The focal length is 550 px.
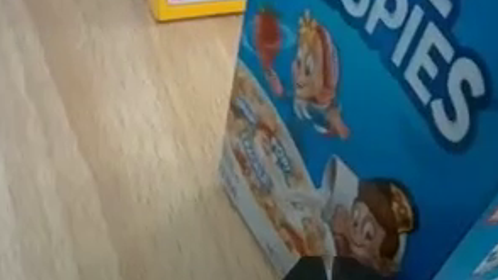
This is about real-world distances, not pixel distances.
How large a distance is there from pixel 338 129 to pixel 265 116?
0.03m

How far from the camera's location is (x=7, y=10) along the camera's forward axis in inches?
8.24

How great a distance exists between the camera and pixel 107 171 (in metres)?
0.16

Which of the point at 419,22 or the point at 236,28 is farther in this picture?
the point at 236,28

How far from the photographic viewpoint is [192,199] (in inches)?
6.35

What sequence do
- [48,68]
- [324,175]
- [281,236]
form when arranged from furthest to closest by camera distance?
1. [48,68]
2. [281,236]
3. [324,175]

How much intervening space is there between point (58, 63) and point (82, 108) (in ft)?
0.07

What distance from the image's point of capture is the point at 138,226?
15.2cm

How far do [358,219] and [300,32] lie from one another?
38mm

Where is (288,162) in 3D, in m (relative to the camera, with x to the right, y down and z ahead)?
(0.009, 0.005, 0.125)

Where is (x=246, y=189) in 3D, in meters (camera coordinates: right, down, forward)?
(0.000, 0.014, 0.151)

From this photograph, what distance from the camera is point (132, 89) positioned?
7.46 inches

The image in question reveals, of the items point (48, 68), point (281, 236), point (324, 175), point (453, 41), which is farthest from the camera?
point (48, 68)

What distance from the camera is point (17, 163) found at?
6.39 inches

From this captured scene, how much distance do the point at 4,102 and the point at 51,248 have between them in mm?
57

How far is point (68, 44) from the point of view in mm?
201

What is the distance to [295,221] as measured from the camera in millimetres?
129

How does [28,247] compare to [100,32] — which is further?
[100,32]

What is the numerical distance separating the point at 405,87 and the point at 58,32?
0.500 feet

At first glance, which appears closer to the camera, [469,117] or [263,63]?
[469,117]

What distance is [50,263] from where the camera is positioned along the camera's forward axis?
0.14m

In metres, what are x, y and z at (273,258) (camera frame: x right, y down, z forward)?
(0.007, 0.032, 0.145)

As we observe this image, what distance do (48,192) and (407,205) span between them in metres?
0.11
